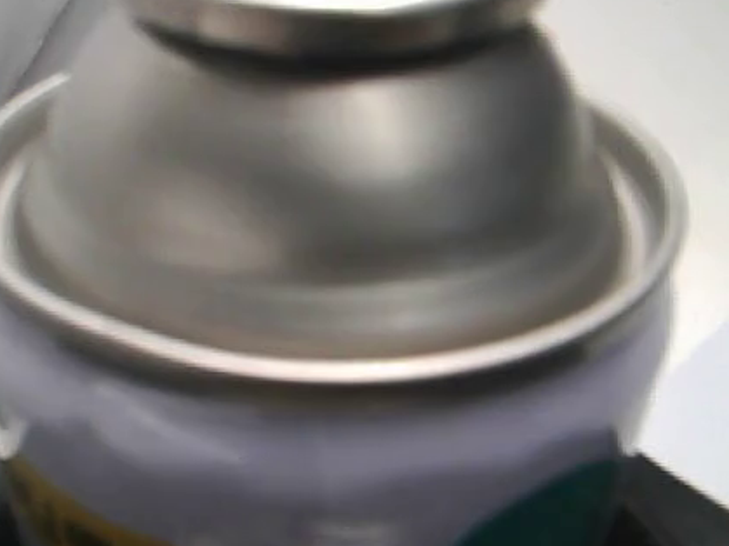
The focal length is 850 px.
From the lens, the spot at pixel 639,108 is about 49 cm away.
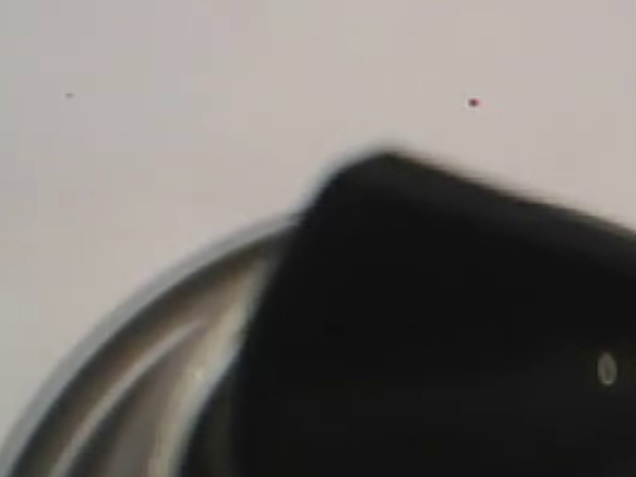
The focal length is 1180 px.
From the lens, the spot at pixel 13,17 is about 26 cm away.
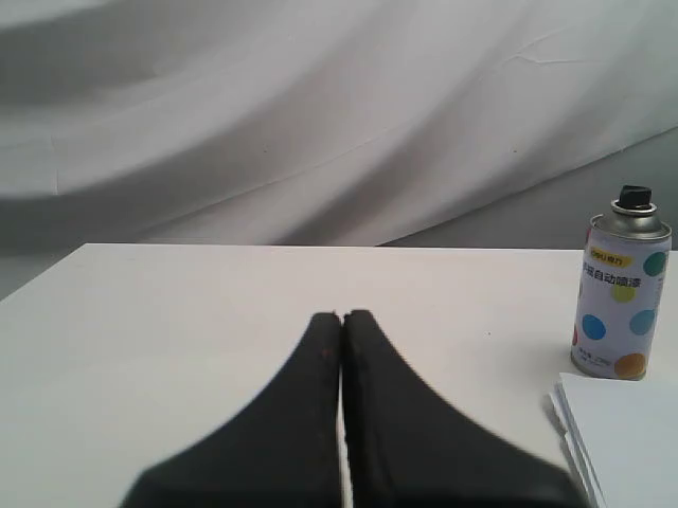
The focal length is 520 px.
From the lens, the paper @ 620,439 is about 37 cm away.
